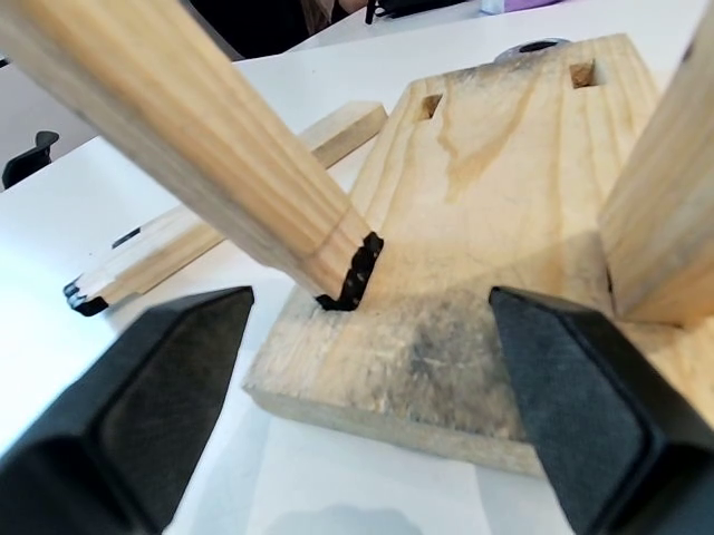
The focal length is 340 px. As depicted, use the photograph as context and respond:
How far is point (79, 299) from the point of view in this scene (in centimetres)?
19.6

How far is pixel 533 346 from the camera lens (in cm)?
7.4

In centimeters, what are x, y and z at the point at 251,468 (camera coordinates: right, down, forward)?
(-3.8, 6.4, 11.7)

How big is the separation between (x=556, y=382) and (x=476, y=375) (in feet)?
0.085

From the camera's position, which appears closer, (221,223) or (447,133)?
(221,223)

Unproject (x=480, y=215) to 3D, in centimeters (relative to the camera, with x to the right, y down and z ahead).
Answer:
(4.5, -2.6, 12.7)

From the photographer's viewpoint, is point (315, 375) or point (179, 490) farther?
point (315, 375)

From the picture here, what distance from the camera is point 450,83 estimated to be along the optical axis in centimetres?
21.1

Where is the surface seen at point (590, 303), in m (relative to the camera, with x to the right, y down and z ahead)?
(0.062, 0.005, 0.092)

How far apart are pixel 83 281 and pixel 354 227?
188 millimetres

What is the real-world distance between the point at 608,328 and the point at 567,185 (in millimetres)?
79

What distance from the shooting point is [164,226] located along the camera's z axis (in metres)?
0.221

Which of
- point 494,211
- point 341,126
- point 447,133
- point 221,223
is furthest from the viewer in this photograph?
point 341,126

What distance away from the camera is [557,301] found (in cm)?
7.5

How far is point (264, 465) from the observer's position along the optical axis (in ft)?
0.381

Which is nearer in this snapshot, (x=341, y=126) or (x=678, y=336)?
(x=678, y=336)

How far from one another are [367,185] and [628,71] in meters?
0.139

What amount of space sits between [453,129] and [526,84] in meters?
0.050

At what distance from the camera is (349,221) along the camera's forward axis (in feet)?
0.390

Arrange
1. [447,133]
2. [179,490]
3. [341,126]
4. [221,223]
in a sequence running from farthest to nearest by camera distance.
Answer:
[341,126]
[447,133]
[221,223]
[179,490]

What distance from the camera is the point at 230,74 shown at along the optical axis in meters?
0.077

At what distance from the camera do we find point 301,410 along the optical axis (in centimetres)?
11.2

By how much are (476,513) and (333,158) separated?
0.227m
